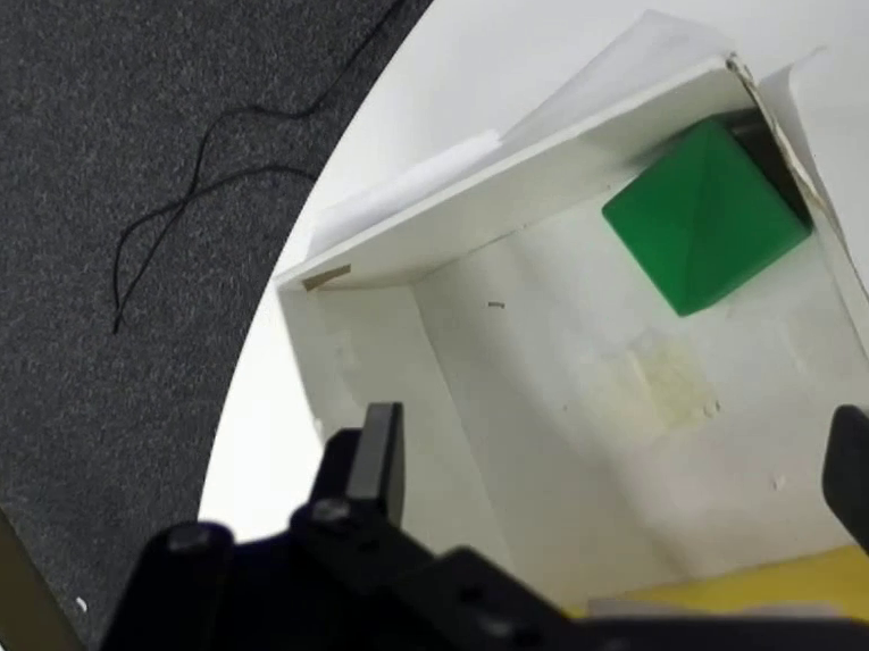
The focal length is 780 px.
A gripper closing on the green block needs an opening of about five centimetres.
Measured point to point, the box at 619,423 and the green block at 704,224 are eleven centimetres apart.
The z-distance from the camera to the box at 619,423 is thirty-four centimetres.
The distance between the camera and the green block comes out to twenty-six centimetres.
